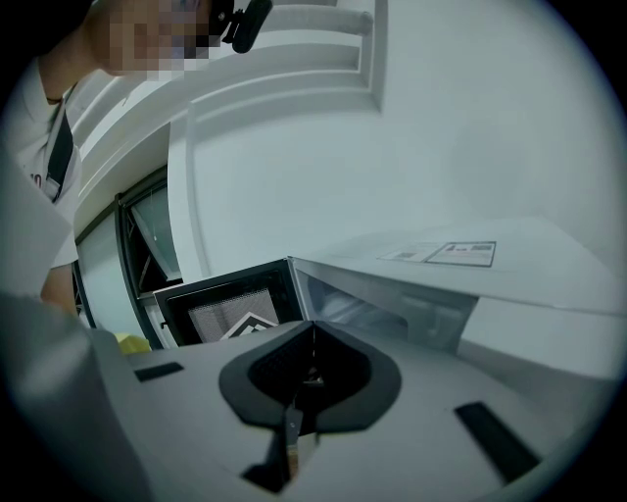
| more distant of the spot at pixel (274, 260) / the spot at pixel (386, 206) | spot at pixel (386, 206) |
| estimated depth of the spot at pixel (303, 297) (cm) | 34.0 |
| the spot at pixel (398, 284) distance from viewpoint (cm) | 8.6 |
| the spot at pixel (362, 144) or the spot at pixel (361, 281) in front | spot at pixel (361, 281) |
| depth of the spot at pixel (205, 213) (cm) | 51.7 |
| point-to-point distance the spot at pixel (362, 144)–the spot at pixel (398, 284) (cm) | 69.2 |
